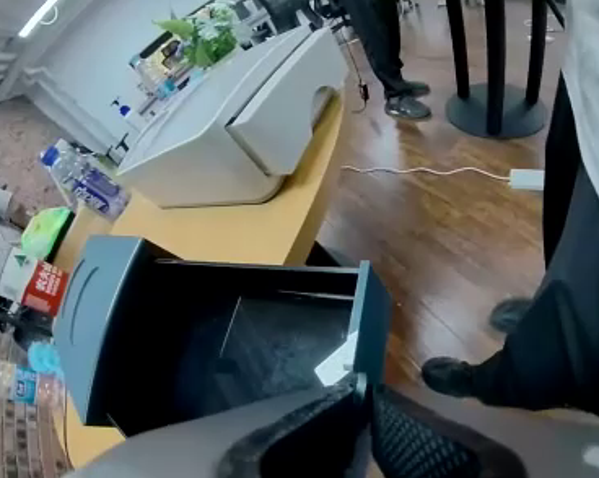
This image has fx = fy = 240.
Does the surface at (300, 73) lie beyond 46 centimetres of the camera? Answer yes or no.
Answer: No
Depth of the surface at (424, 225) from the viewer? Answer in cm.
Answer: Approx. 91.6 centimetres
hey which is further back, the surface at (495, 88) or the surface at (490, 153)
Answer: The surface at (490, 153)
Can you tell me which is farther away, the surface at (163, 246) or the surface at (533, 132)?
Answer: The surface at (533, 132)
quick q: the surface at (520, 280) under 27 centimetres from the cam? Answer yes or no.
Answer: No
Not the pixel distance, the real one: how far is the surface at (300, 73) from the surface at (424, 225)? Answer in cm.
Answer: Approx. 88.2 centimetres
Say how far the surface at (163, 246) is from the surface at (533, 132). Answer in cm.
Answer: Approx. 146.6 centimetres
